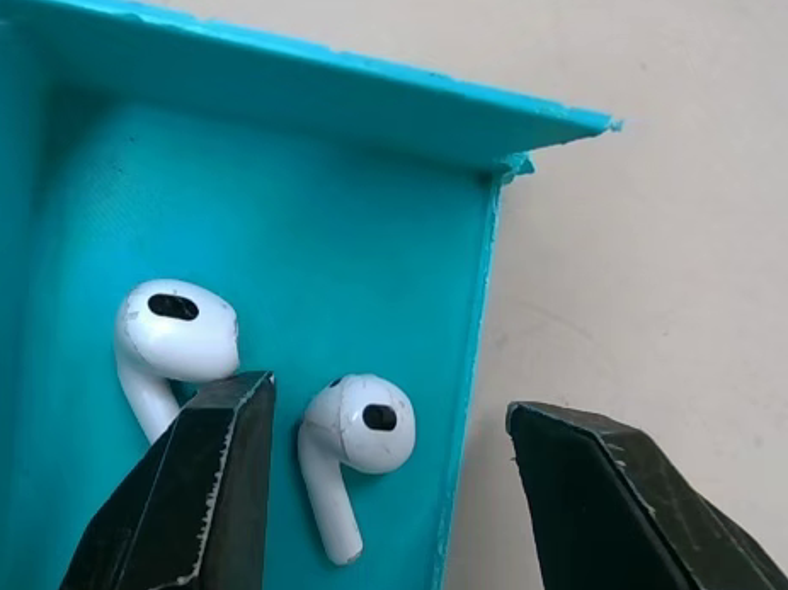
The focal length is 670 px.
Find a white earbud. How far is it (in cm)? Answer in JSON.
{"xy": [176, 334], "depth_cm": 9.4}
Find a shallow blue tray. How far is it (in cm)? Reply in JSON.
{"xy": [135, 143], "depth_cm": 10.1}
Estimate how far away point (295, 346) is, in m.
0.11
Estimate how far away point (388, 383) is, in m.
0.10
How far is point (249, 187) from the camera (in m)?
0.11
